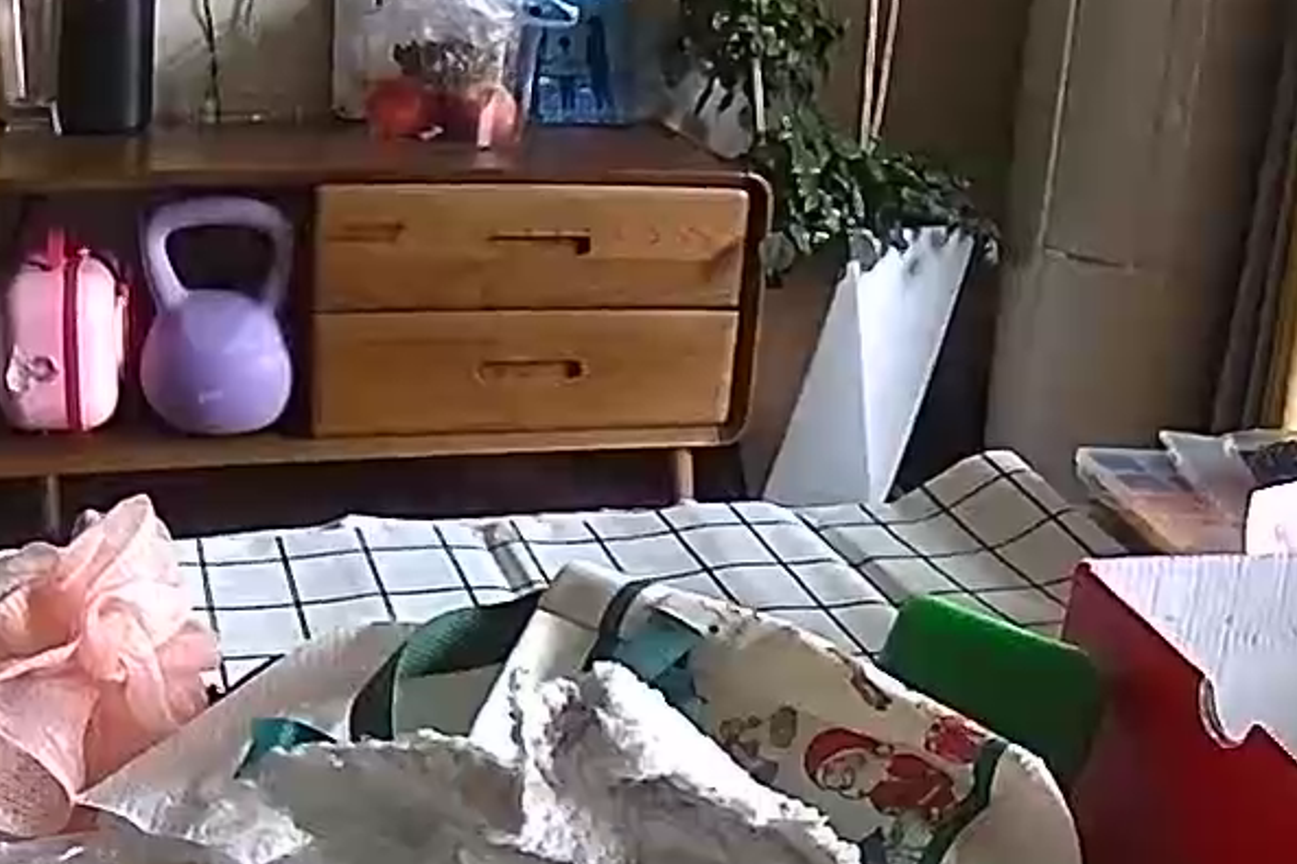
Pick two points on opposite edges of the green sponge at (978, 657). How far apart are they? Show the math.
Actual size ≈ 7.2 cm
Endpoints: (902, 608), (1095, 733)
Size in the image = sqrt((1095 - 902)^2 + (733 - 608)^2) = 230 px
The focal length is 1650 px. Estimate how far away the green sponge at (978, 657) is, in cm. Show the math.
Distance = focal length * actual size / size in the image = 1650 * 7.2 / 230 = 51.7 cm
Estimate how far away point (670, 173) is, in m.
1.822
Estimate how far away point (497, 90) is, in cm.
180.3
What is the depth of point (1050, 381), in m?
2.080
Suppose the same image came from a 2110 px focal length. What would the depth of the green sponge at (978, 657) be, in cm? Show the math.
Distance = focal length * actual size / size in the image = 2110 * 7.2 / 230 = 66.1 cm
